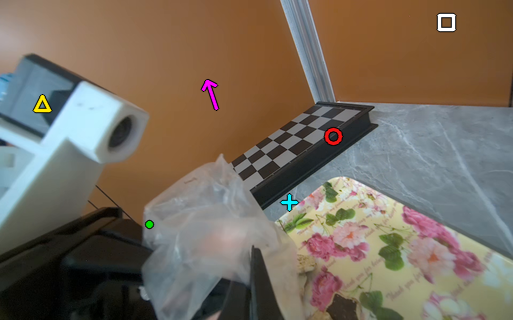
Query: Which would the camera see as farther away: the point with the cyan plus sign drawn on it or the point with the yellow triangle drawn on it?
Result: The point with the cyan plus sign drawn on it.
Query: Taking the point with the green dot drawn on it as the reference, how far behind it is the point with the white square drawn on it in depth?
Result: 15.8 centimetres.
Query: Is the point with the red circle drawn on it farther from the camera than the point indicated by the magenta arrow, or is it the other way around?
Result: The point indicated by the magenta arrow.
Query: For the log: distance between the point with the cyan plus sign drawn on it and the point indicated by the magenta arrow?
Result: 33.1 centimetres.
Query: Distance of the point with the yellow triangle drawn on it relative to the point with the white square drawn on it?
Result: 44.6 centimetres.
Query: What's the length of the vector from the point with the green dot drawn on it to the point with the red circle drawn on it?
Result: 29.7 centimetres.
